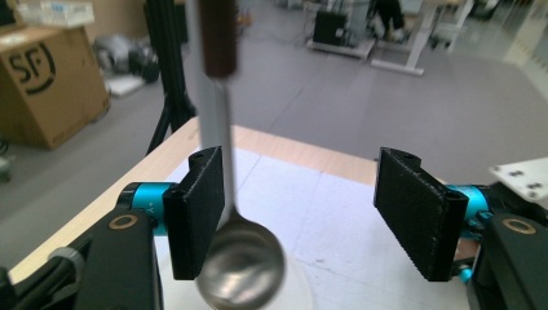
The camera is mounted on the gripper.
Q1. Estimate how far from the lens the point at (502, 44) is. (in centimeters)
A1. Looks like 372.4 cm.

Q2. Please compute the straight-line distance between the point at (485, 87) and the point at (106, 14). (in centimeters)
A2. Best guess: 345.9 cm.

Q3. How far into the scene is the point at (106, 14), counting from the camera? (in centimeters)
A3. Its depth is about 243.7 cm.

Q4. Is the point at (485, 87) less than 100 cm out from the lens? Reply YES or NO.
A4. NO

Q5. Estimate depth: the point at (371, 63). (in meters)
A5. 2.810 m.

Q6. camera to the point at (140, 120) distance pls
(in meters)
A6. Looks like 1.784 m.

